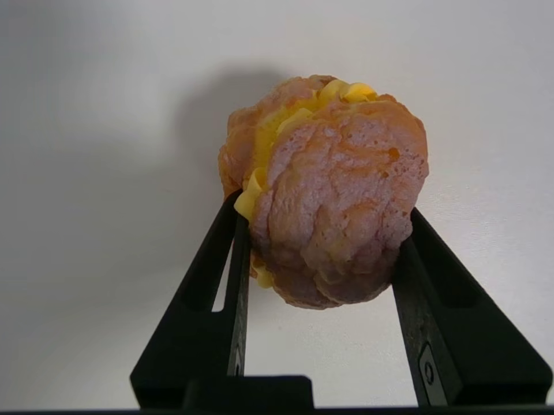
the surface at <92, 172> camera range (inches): 6.5
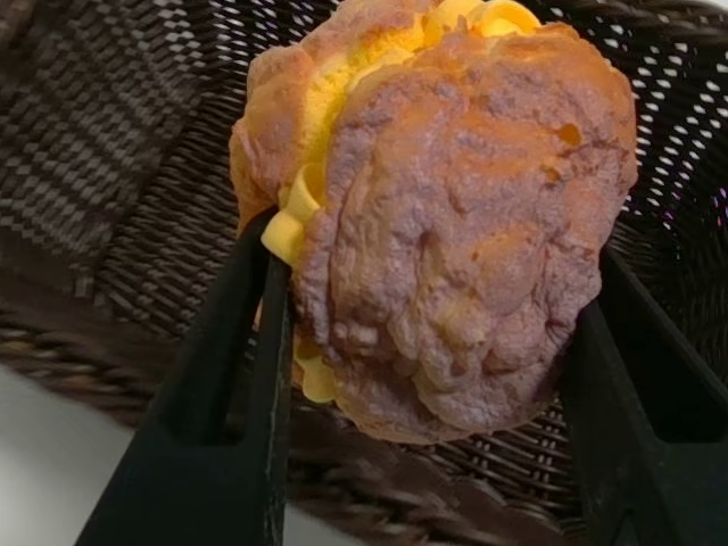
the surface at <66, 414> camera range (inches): 12.1
